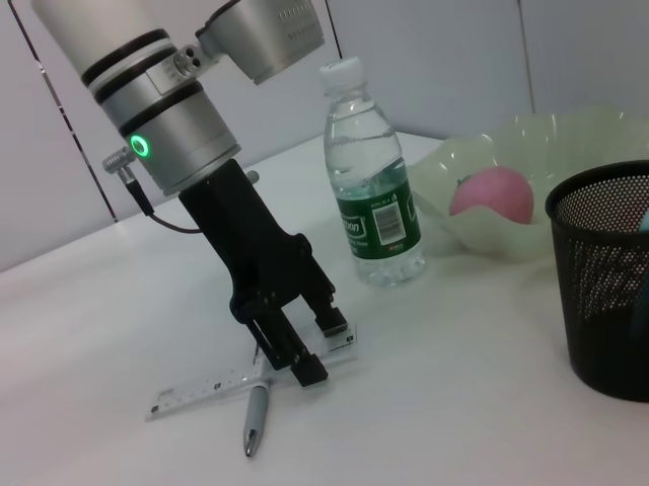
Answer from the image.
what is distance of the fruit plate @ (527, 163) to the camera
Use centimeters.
about 59.0 centimeters

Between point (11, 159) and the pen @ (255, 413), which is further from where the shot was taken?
point (11, 159)

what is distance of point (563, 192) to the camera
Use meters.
about 0.344 meters

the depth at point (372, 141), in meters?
about 0.444 meters

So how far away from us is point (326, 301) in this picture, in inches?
about 17.1 inches

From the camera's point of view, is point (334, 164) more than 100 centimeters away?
nope

